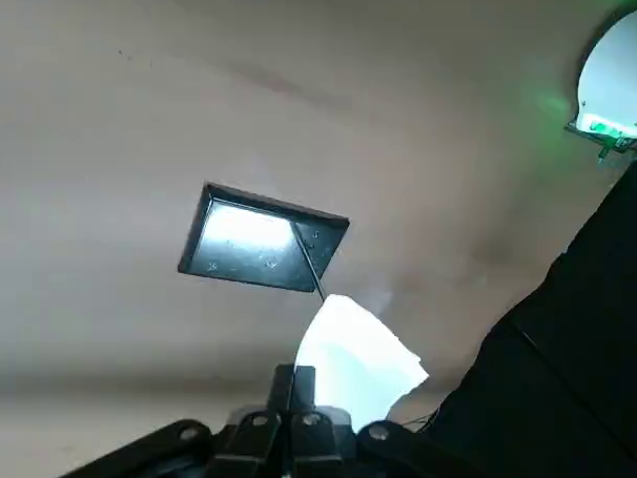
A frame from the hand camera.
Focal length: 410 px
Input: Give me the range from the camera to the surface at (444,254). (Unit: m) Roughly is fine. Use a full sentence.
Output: The image puts the surface at (444,254) at a depth of 0.69 meters.
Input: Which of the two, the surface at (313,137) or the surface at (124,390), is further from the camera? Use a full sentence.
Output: Ranking the surface at (313,137) and the surface at (124,390) by depth, the farther comes out as the surface at (124,390).
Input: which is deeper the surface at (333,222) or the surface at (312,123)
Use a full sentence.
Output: Looking at the surface at (333,222) and the surface at (312,123), the one further back is the surface at (333,222).
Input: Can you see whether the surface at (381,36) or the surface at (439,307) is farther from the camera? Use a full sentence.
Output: Out of the surface at (381,36) and the surface at (439,307), the one further from the camera is the surface at (439,307).
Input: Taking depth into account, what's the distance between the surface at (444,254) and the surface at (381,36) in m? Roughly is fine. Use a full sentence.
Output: As the crow flies, the surface at (444,254) to the surface at (381,36) is 0.38 meters.
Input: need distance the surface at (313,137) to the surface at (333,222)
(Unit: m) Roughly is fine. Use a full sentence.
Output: The 3D distance between the surface at (313,137) and the surface at (333,222) comes to 0.13 meters.
